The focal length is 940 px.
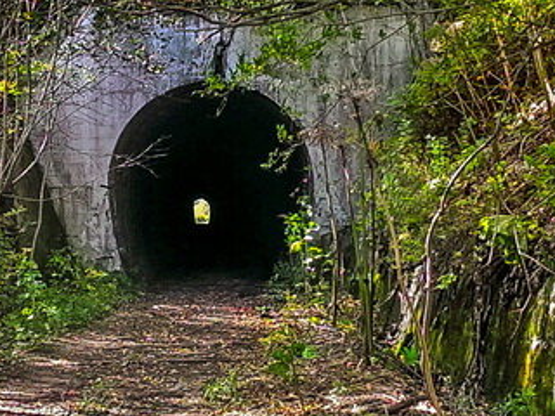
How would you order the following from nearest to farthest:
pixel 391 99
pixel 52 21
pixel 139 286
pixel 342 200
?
pixel 391 99 → pixel 52 21 → pixel 342 200 → pixel 139 286

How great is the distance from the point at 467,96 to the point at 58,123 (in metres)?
6.91

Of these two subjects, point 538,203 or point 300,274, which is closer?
point 538,203

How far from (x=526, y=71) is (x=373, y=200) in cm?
154

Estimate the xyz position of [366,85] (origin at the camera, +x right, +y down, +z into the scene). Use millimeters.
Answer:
(748, -1035, 8040)

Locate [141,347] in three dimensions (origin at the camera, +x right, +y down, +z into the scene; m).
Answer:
(-1.34, 1.37, 9.15)

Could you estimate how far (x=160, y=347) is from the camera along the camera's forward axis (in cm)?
920

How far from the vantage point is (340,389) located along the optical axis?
645cm

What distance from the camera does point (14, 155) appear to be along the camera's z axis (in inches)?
373

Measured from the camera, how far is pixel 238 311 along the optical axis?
12292mm

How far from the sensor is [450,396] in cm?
606

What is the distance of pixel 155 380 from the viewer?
7.52m

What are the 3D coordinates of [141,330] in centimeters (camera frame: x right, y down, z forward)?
(-152, 136, 1040)

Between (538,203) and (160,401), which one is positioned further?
(160,401)

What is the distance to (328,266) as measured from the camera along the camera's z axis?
449 inches

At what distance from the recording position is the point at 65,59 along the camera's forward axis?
11.5 meters

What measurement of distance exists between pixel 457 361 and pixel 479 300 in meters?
0.51

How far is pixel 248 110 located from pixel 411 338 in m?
10.1

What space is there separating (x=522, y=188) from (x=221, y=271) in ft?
45.6

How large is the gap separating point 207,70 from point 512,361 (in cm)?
875

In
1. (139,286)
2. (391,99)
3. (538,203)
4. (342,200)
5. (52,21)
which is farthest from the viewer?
(139,286)

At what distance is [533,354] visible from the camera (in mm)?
5158

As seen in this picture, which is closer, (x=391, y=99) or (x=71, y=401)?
(x=71, y=401)
